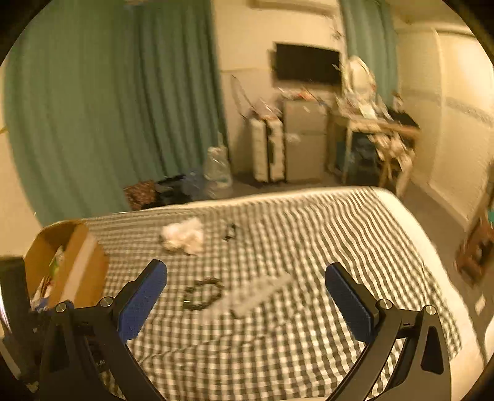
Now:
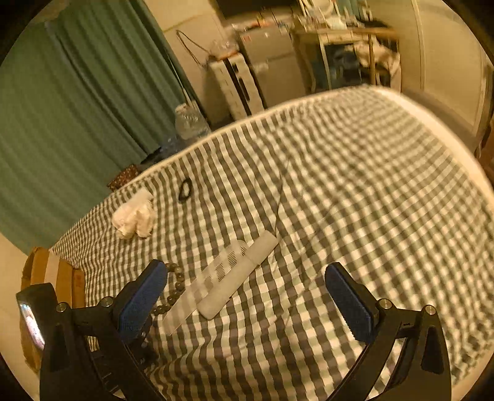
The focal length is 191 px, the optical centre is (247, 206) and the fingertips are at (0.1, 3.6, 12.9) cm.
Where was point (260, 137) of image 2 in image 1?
[291, 213]
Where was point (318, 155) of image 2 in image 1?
[325, 235]
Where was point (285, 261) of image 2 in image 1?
[293, 291]
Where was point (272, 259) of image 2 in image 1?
[284, 288]
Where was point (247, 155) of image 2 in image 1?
[280, 222]
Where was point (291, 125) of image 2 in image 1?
[312, 210]
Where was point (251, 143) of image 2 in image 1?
[284, 215]
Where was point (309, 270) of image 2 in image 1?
[307, 299]
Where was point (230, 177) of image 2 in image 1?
[266, 234]
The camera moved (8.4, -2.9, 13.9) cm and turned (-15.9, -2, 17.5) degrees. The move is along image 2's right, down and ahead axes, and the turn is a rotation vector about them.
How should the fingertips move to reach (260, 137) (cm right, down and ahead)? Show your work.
In image 1: (291, 213)
Lens distortion: small
With the camera's turn undone = (291, 213) rotated by (15.9, 2, -17.5) degrees = (292, 144)
Disparity in x = 292 - 260 = 32 px
Pixels from centre = 292 - 247 = 45 px
Depth = (focal length × move right - pixels from centre × move ahead) / disparity = (191 × 8.4 - 45 × 13.9) / 32 = (1604.4 - 625.5) / 32 = 978.9 / 32 = 30.6 cm
Right of the camera ≈ 2.3 cm
Down from the camera ≈ -11.7 cm
Offset = (right, down, depth) - fingertips = (2.3, -11.7, 30.6) - (0.1, 3.6, 12.9) = (2.2, -15.3, 17.7) cm
Is that point where the fingertips would close? no
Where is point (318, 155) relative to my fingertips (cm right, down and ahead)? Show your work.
In image 1: (325, 235)
Lens distortion: too large to triangulate
Estimated depth ≈ 26.3 cm
Right of the camera ≈ 10.7 cm
Down from the camera ≈ -7.7 cm
Offset = (right, down, depth) - fingertips = (10.7, -7.7, 26.3) - (0.1, 3.6, 12.9) = (10.6, -11.3, 13.4) cm
Is that point where the fingertips would close? no
